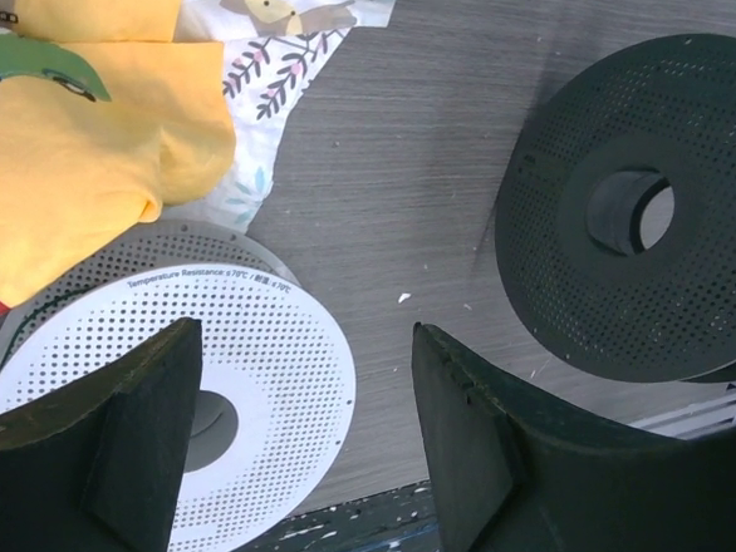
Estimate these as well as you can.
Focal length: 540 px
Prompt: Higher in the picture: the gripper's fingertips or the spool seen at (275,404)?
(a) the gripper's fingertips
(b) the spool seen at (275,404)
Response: (a)

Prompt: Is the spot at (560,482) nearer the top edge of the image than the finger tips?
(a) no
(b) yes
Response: (a)

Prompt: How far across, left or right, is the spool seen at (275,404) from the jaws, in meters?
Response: 0.019 metres left

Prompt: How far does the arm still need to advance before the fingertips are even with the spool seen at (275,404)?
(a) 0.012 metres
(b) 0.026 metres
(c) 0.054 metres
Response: (c)

